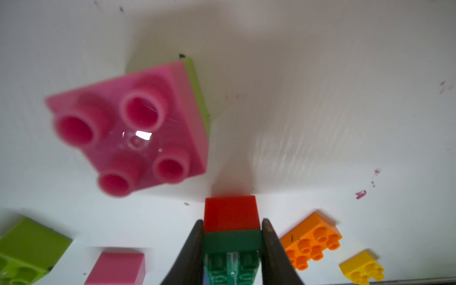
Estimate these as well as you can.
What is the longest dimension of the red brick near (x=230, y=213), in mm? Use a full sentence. Tip to tip, the red brick near (x=230, y=213) measures about 30 mm.
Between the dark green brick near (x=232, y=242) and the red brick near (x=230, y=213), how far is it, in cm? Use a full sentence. A string stretched from the red brick near (x=230, y=213) to the dark green brick near (x=232, y=242) would measure 1.4 cm.
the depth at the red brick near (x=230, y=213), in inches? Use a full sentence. The distance between the lens and the red brick near (x=230, y=213) is 3.6 in.
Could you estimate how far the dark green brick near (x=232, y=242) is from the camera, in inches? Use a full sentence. The dark green brick near (x=232, y=242) lies at roughly 3.1 in from the camera.
